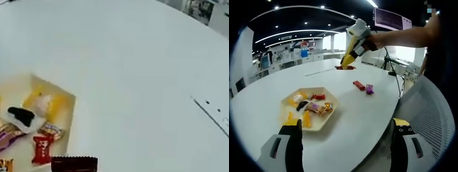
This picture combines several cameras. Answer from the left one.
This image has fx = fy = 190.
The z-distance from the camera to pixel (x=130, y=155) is 27.3 cm.
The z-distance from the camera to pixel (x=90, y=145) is 27.6 cm.
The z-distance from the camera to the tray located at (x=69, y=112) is 28.9 cm.
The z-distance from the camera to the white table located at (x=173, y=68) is 48.3 cm.
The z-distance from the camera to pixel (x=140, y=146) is 28.9 cm.
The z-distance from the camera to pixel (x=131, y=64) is 46.1 cm.
